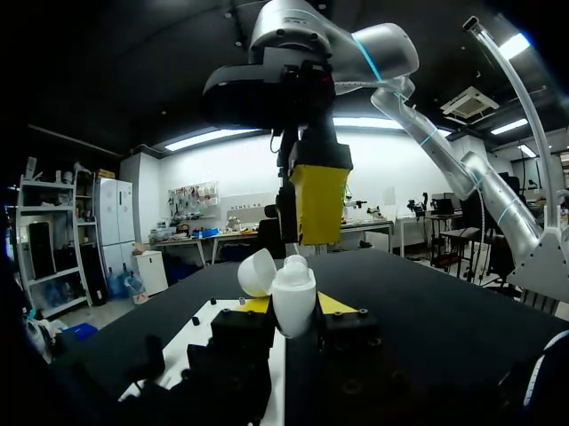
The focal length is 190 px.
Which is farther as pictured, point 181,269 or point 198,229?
point 198,229

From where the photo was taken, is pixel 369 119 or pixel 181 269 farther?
pixel 369 119

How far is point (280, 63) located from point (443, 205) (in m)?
2.933

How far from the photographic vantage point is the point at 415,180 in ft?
10.227

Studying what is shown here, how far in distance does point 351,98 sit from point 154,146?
3.958m

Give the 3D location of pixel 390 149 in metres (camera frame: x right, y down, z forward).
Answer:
(1.822, -1.451, 3.148)

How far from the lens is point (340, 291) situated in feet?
1.166

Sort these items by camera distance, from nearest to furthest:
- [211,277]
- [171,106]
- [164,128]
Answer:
1. [211,277]
2. [171,106]
3. [164,128]

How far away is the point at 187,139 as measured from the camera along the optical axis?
2621 mm

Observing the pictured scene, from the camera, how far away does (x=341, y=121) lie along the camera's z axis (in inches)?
108.93

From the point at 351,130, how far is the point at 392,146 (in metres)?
0.883

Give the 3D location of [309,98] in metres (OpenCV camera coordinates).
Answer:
(0.007, -0.069, 0.086)

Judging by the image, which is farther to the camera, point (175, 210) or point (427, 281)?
point (175, 210)

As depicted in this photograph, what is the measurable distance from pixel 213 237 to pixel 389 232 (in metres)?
2.507

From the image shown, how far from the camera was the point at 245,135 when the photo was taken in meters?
3.152

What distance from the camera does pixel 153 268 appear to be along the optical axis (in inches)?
80.76

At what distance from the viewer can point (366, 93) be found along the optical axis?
270.5cm

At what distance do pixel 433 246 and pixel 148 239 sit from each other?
4.852 meters

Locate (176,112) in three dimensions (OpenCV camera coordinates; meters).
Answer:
(-2.378, -2.189, 2.625)

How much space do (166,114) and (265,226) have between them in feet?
10.460

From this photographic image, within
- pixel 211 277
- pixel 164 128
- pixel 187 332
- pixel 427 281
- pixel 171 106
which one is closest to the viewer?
pixel 187 332

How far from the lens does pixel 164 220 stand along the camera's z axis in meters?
3.038

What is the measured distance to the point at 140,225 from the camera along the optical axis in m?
2.523
